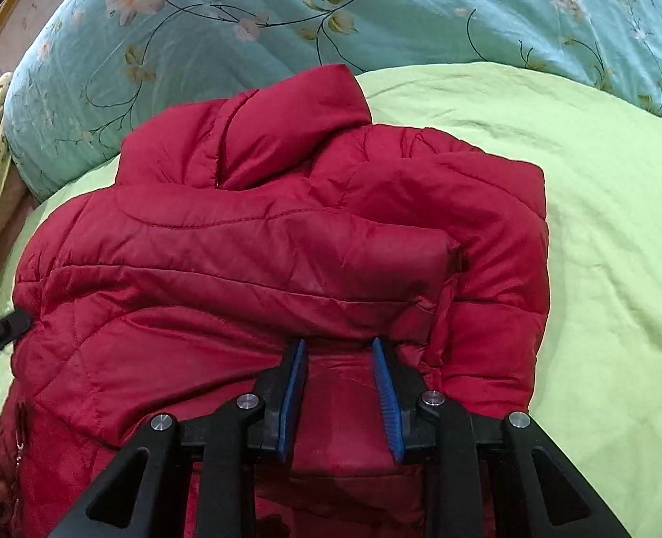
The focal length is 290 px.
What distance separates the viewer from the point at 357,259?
101mm

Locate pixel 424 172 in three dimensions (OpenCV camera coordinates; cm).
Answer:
(4.0, -4.1, 11.5)

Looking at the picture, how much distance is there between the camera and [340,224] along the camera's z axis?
10.6 cm

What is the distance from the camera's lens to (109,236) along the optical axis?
0.12 m

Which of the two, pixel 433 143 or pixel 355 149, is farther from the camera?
pixel 355 149

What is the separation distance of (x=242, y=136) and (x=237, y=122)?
2.0cm

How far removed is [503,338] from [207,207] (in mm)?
130

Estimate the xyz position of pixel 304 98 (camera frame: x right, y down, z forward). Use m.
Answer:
(-0.021, -0.130, 0.196)

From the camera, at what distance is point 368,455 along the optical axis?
0.246ft

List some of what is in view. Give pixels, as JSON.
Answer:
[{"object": "teal floral quilt", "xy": [331, 7]}]

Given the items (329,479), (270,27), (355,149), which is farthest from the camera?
(270,27)

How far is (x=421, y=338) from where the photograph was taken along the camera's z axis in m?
0.11

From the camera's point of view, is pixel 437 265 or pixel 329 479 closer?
pixel 329 479

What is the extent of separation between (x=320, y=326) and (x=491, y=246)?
0.244 feet

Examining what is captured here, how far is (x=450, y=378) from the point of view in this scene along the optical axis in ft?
0.32

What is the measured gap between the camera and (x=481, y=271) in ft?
0.34

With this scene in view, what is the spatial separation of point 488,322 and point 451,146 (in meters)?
0.13

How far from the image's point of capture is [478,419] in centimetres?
6.9
